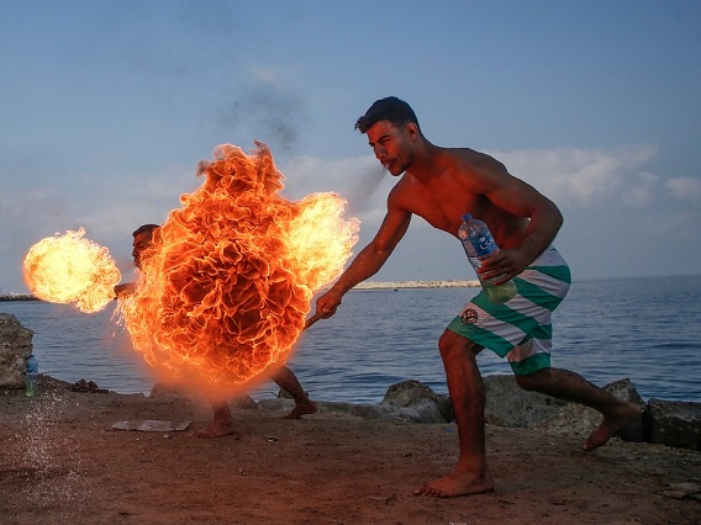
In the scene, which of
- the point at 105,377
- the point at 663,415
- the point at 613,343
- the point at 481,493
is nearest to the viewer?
the point at 481,493

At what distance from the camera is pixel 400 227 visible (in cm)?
650

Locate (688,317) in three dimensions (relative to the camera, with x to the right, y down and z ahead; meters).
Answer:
(19.55, 3.18, 45.19)

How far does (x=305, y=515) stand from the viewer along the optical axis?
16.0ft

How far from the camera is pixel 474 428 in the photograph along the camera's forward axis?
5362 mm

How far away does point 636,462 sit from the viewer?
6485mm

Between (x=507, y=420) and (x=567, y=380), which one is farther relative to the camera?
(x=507, y=420)

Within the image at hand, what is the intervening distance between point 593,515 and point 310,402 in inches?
177

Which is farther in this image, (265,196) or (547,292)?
(265,196)

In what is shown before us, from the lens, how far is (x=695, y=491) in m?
5.27

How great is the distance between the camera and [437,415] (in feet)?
35.5

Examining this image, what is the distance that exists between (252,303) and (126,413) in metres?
3.06

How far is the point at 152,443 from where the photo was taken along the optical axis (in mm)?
7339

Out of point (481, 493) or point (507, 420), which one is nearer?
point (481, 493)

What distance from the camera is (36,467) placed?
6.27m

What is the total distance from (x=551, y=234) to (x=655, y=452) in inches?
119

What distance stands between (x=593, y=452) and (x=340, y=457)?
7.31 feet

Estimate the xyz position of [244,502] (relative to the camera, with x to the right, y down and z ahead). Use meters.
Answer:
(-0.71, 1.60, 5.22)

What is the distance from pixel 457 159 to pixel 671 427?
3996mm

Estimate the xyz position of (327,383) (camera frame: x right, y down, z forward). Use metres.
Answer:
(-0.55, 2.90, 18.64)

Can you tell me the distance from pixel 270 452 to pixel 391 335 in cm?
2951

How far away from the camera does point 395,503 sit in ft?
17.0

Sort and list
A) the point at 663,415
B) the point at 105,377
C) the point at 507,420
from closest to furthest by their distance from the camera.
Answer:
1. the point at 663,415
2. the point at 507,420
3. the point at 105,377
